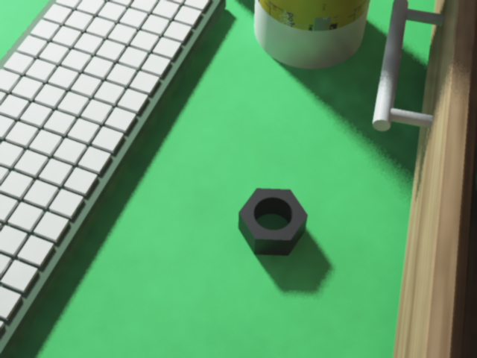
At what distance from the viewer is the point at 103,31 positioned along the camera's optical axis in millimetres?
569

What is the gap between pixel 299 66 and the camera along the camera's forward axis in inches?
22.50

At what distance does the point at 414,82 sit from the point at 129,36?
0.221 meters

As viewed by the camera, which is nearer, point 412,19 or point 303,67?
point 412,19

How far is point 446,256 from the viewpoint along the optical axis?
349 millimetres

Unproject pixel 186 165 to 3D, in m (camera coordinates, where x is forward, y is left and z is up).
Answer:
(0.518, 0.036, 0.009)

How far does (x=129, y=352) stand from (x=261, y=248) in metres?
0.104

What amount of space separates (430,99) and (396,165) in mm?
55

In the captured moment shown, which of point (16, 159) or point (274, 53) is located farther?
point (274, 53)

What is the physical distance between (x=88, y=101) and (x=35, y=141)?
0.050 metres

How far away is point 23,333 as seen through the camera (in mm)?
440

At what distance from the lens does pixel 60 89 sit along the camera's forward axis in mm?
535

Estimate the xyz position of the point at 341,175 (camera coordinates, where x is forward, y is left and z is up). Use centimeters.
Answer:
(51.5, -7.2, 0.2)

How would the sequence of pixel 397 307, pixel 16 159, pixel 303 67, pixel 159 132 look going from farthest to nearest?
1. pixel 303 67
2. pixel 159 132
3. pixel 16 159
4. pixel 397 307

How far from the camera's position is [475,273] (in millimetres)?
453

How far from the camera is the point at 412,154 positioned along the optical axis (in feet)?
1.725

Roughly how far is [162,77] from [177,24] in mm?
54

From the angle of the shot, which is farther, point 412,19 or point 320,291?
point 412,19

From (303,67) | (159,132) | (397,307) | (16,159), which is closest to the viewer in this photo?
(397,307)

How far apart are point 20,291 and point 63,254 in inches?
1.36

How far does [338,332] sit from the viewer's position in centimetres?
44.8

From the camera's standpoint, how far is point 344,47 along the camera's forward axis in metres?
0.563

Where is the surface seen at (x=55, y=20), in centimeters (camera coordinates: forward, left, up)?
(57.5, 14.3, 12.3)
